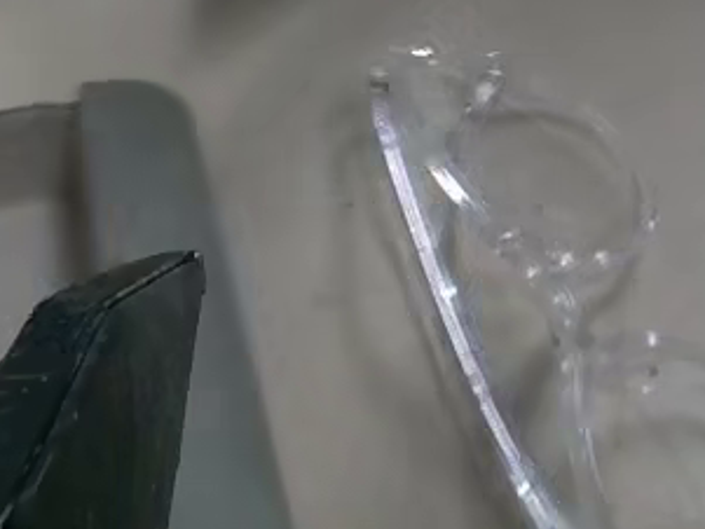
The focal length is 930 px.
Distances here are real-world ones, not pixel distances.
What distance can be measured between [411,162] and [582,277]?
0.04m

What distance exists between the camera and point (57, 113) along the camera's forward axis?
6.41 inches

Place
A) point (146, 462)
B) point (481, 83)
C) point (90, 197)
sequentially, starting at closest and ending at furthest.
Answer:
point (146, 462) < point (90, 197) < point (481, 83)

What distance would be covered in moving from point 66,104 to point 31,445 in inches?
4.36

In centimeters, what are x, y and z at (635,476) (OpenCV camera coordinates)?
(4.3, 3.2, 14.1)

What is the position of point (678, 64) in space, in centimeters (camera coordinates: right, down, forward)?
(6.2, -3.8, 17.1)

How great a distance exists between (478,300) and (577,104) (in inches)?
1.73

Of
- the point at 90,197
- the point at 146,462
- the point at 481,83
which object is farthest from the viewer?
the point at 481,83

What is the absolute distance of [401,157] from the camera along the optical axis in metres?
0.17

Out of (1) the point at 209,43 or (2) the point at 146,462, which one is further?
(1) the point at 209,43

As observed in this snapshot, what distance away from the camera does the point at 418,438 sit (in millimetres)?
147

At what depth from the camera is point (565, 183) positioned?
163 mm

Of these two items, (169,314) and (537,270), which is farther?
(537,270)

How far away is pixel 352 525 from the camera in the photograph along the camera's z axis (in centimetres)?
14.2

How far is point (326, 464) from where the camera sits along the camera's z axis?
0.480 ft

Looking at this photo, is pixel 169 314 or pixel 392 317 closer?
pixel 169 314

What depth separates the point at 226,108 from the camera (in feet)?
0.58

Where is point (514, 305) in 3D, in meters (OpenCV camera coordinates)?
(0.027, 0.007, 0.154)

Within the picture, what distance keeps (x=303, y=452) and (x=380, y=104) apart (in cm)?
6.6

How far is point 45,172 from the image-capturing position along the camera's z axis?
169mm

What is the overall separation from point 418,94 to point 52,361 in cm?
11.4

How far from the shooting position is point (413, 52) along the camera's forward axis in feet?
0.58

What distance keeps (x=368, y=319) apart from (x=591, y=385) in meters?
0.04
